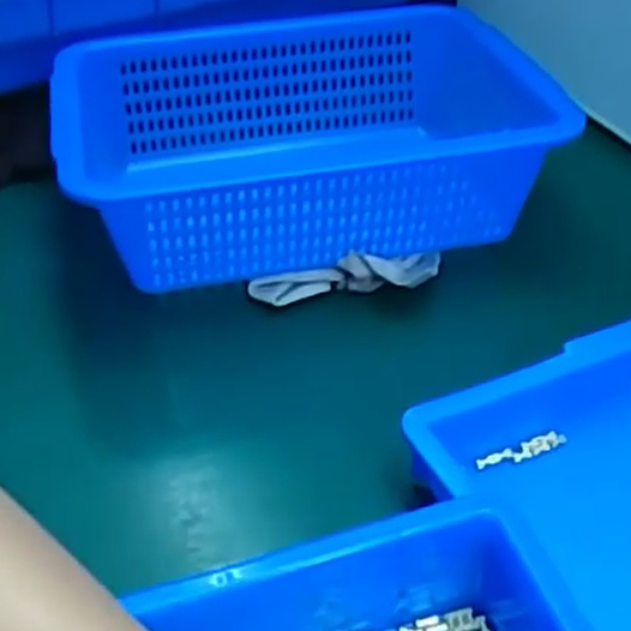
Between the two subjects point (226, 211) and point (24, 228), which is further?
point (24, 228)

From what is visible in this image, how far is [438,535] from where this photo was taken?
15.49 inches

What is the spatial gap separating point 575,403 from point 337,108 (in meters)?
0.312

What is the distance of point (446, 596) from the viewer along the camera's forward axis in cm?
42.3

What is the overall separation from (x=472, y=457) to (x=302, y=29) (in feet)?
1.178

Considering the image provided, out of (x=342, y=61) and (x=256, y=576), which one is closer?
(x=256, y=576)

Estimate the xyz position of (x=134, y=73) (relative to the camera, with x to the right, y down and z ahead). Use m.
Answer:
(-0.130, -0.175, 0.672)

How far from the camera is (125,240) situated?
0.537 metres

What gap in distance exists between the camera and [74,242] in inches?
24.76

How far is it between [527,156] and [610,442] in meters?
0.164

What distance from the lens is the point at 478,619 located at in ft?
1.374

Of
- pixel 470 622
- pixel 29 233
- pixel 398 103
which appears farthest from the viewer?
pixel 398 103

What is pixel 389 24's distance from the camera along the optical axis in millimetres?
696

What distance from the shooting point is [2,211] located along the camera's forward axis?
0.657m

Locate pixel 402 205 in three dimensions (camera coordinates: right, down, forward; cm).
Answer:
(5.1, -6.5, 55.6)

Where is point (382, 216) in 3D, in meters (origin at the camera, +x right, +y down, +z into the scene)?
(0.039, -0.059, 0.561)

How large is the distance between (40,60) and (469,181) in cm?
35.8

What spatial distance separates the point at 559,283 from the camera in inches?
24.40

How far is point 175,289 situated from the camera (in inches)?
22.66

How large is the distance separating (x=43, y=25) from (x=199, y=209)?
26.0 centimetres

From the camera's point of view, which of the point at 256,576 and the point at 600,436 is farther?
the point at 600,436

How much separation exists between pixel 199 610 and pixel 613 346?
0.249 metres

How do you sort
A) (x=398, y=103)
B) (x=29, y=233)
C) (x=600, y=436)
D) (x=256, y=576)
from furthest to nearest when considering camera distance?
(x=398, y=103) → (x=29, y=233) → (x=600, y=436) → (x=256, y=576)
